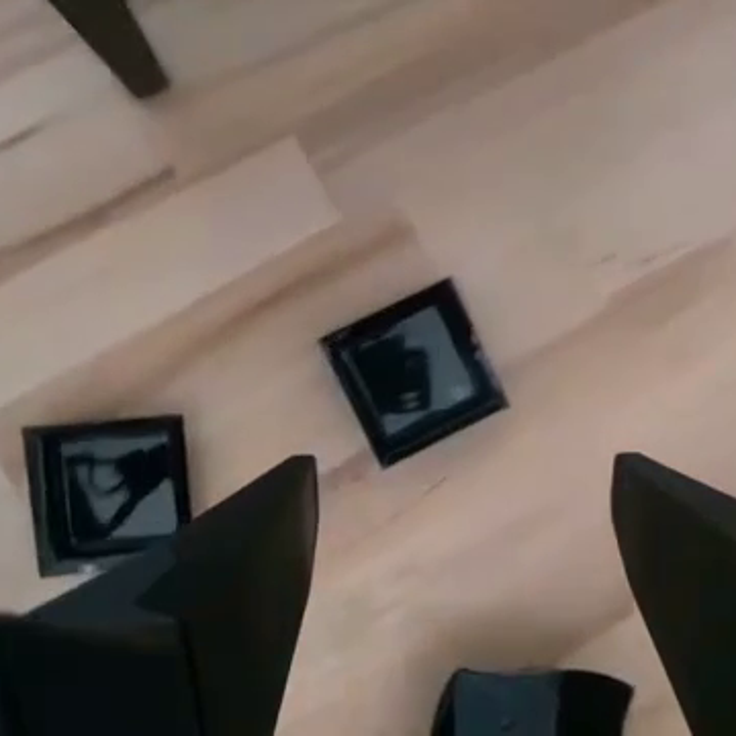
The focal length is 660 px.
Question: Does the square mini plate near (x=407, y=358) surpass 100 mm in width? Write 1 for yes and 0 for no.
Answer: 0

